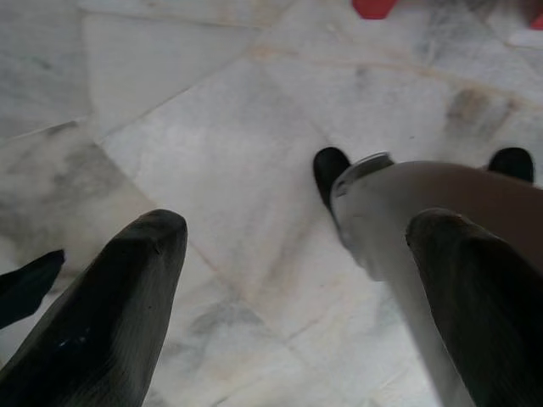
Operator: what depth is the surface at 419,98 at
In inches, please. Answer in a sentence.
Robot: Measured from the camera, the surface at 419,98 is 23.3 in away.
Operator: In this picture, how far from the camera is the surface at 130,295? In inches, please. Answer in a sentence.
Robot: The camera's distance to the surface at 130,295 comes out to 2.4 in.
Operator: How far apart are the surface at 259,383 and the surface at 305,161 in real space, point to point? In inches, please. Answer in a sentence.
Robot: Measured point to point, the surface at 259,383 and the surface at 305,161 are 17.4 in apart.
